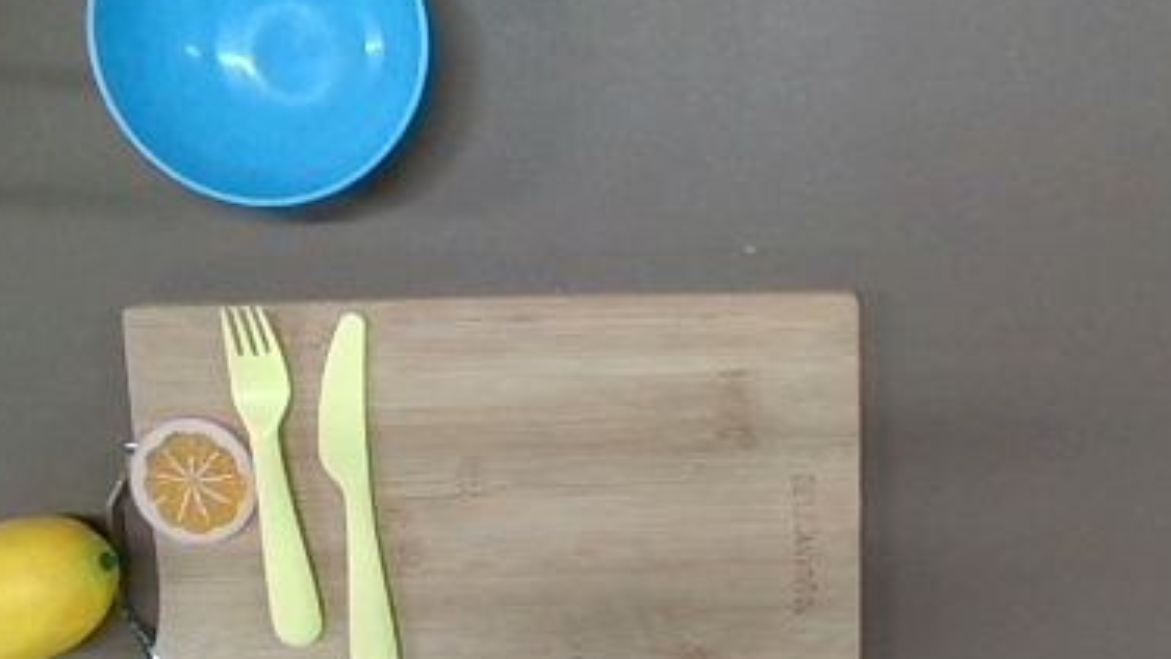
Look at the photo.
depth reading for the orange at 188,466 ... 546 mm.
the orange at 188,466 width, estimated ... 54 mm.
